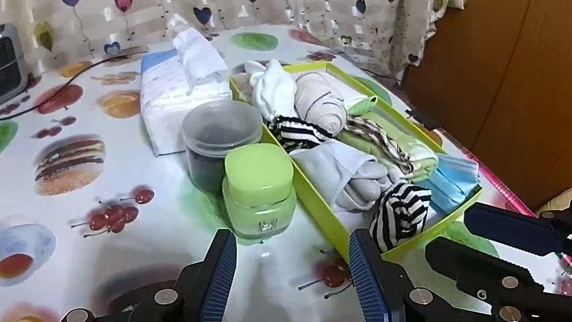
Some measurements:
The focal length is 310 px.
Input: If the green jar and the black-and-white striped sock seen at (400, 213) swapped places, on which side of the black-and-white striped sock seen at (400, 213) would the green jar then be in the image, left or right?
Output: Right.
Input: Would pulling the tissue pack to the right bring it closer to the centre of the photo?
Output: Yes.
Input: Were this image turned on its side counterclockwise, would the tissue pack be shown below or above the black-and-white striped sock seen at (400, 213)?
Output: Below.
